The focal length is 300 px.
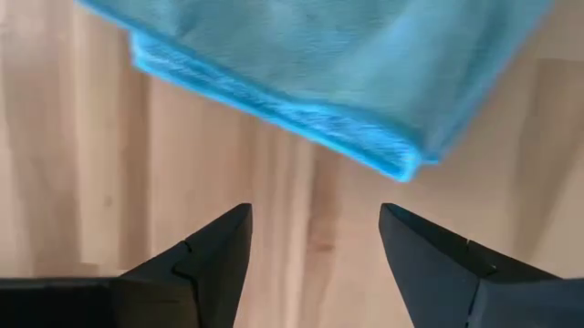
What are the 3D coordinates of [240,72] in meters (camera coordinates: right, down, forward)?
(-0.025, -0.044, 0.138)

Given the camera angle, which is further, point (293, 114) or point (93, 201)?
point (93, 201)

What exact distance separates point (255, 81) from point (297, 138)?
0.109ft

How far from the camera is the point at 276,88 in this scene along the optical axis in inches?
5.38

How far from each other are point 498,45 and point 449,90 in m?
0.027

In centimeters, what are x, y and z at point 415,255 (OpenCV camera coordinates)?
(3.4, 2.5, 8.2)

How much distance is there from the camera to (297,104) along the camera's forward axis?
0.440ft

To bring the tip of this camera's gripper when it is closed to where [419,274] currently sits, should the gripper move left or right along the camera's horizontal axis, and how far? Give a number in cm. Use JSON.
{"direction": "right", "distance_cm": 2.4}

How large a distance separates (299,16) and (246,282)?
13.8 cm

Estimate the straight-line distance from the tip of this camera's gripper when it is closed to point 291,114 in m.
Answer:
0.052

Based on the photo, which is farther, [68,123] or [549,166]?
[68,123]

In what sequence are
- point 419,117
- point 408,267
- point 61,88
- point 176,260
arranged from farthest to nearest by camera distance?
1. point 61,88
2. point 419,117
3. point 408,267
4. point 176,260

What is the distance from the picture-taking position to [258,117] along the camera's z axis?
0.146 metres

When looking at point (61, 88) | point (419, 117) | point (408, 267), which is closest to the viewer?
point (408, 267)

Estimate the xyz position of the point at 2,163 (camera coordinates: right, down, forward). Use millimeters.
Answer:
(-165, -2, 166)

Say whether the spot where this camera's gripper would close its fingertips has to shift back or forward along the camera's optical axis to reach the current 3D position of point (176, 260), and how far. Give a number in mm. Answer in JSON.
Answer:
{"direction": "back", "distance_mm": 46}

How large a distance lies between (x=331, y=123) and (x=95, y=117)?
0.124 m

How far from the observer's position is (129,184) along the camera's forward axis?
0.159 metres

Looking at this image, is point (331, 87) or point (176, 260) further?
point (331, 87)

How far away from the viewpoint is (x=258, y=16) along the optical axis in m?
0.135

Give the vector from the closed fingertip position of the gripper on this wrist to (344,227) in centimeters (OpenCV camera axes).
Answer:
(1.5, 1.2, 4.1)

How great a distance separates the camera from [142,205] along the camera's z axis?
16.0 cm

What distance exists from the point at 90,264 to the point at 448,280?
0.615ft

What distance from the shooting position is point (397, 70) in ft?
0.424

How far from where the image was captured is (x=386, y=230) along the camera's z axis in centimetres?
10.2

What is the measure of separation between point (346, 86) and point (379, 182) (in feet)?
0.161

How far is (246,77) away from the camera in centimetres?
13.8
